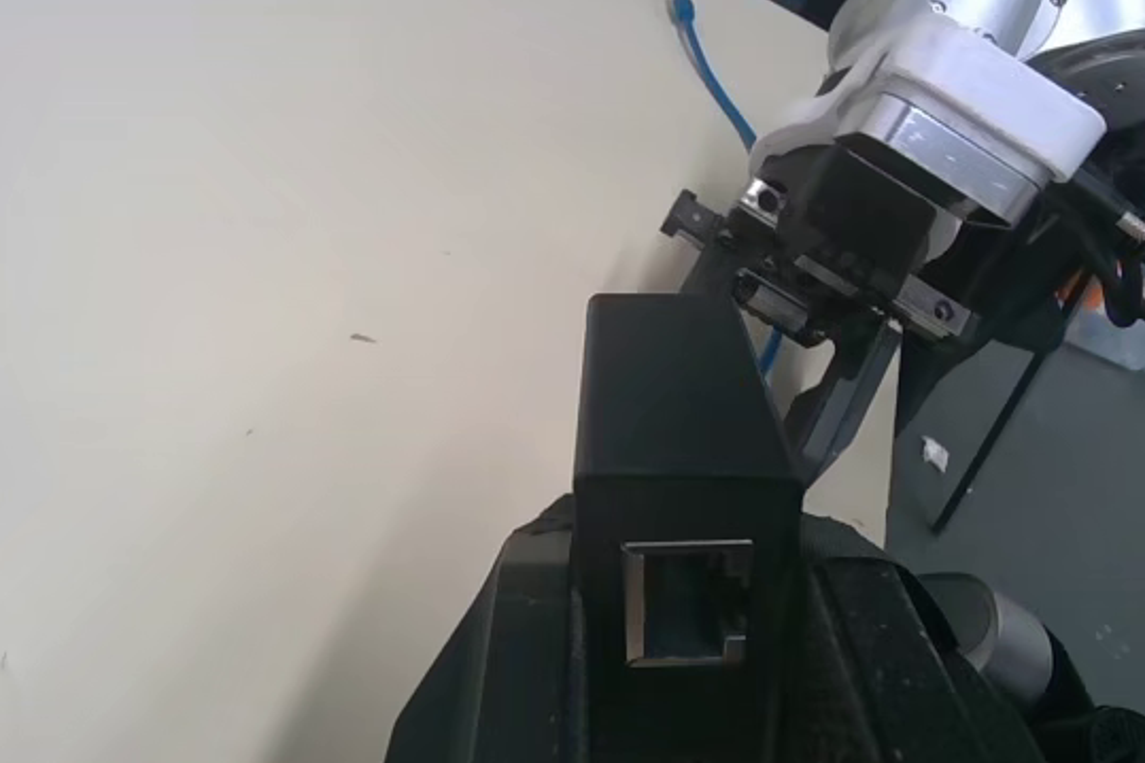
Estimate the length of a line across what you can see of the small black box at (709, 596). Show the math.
True size ≈ 1.8 cm
Edges: (581, 592), (785, 599)
Size in pixels = √((785 - 581)² + (599 - 592)²) = 204 px
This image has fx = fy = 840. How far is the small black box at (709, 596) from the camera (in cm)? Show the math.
Depth = focal length × true size / size in pixels = 840 × 1.8 / 204 = 7.4 cm
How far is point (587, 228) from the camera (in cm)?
31.1
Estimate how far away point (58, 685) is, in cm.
15.2
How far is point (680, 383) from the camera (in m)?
0.090
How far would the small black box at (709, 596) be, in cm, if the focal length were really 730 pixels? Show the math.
Depth = focal length × true size / size in pixels = 730 × 1.8 / 204 = 6.4 cm
